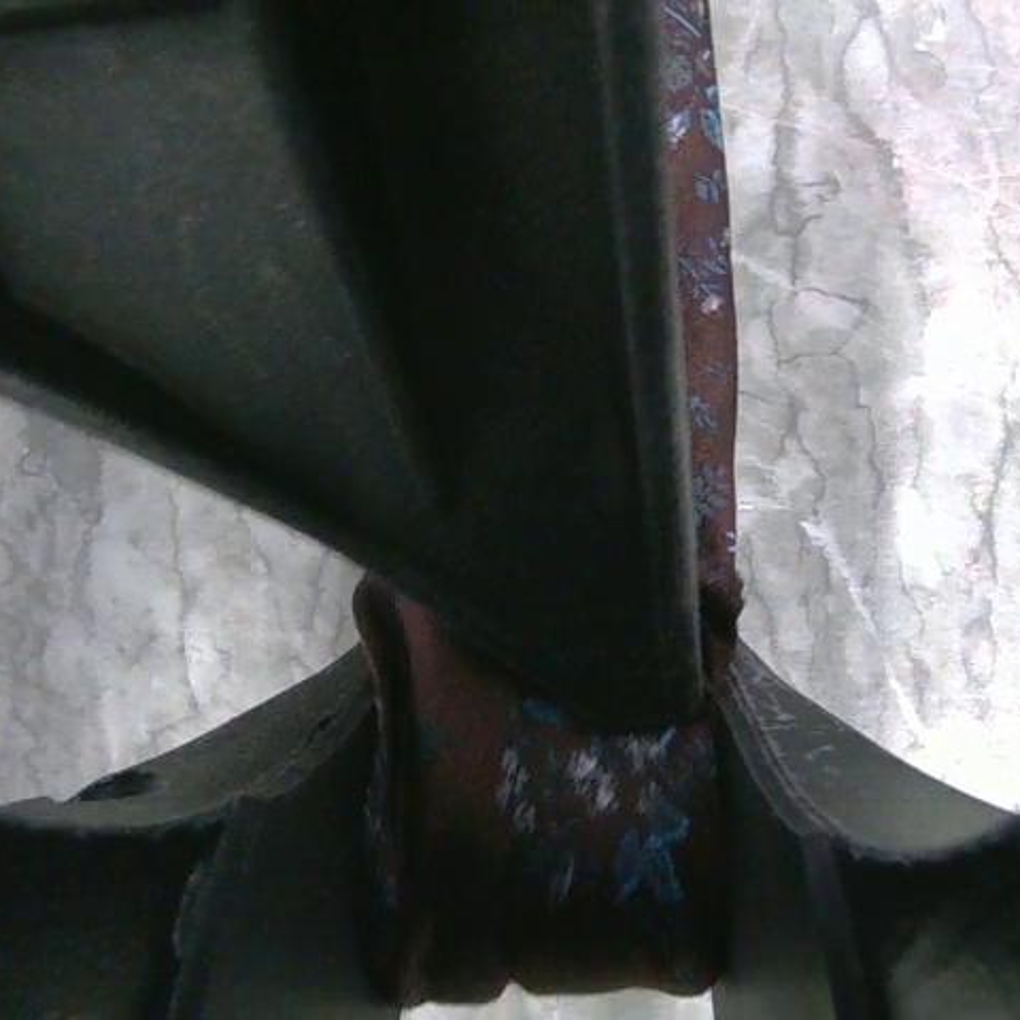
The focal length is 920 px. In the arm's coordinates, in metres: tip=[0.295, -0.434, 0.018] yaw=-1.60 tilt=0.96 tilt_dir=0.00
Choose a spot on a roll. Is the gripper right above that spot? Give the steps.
Roll: pixel (557, 819)
Where the gripper would land: (567, 623)
Error right in the picture ≈ 0.003 m
Error up in the picture ≈ -0.022 m
Picture right, in the arm's axes = (cos(yaw), sin(yaw)) = (cos(-1.60), sin(-1.60)) = (-0.029, -1.000)
Picture up, in the arm's axes = (-sin(yaw), cos(yaw)) = (1.000, -0.029)
Move = error right × picture right + error up × picture up = 0.003 × (-0.029, -1.000) + (-0.022) × (1.000, -0.029) = (-0.022, -0.002) m
Target = tip + move = (0.295, -0.434) + (-0.022, -0.002) = (0.273, -0.436) m
Length of the move = √((-0.022)² + (-0.002)²) = 0.022 m
Lined up (within 0.02 m)? 0.022 ≥ 0.02, so no
